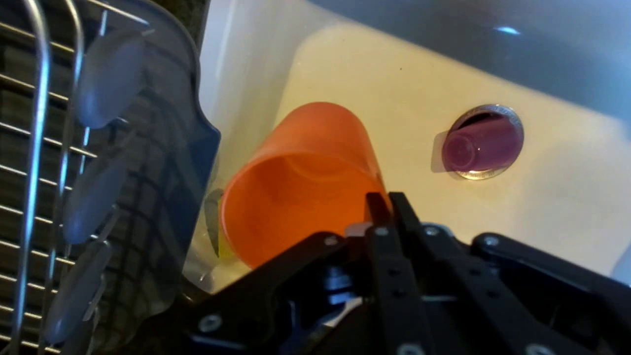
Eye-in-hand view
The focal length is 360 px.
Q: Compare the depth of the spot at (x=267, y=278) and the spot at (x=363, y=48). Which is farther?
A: the spot at (x=363, y=48)
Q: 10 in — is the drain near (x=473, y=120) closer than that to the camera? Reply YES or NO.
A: NO
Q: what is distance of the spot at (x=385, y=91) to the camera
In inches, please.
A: 19 in
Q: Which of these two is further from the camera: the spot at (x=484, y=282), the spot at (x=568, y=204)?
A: the spot at (x=568, y=204)
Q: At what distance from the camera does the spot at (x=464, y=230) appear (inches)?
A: 23 in
